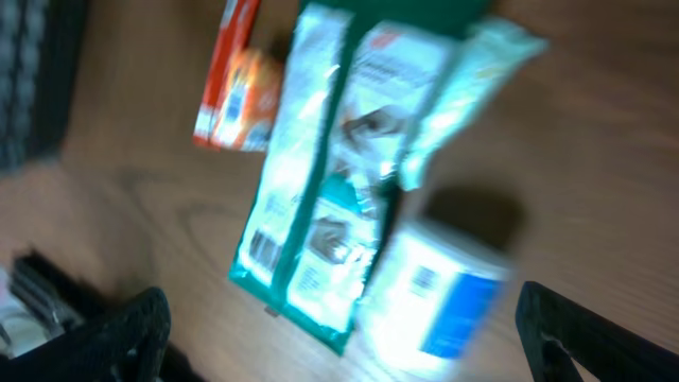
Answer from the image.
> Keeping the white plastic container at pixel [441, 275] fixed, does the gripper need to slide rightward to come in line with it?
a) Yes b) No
a
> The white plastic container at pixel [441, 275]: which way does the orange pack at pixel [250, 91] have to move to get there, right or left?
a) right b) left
a
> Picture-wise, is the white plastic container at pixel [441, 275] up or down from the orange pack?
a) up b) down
b
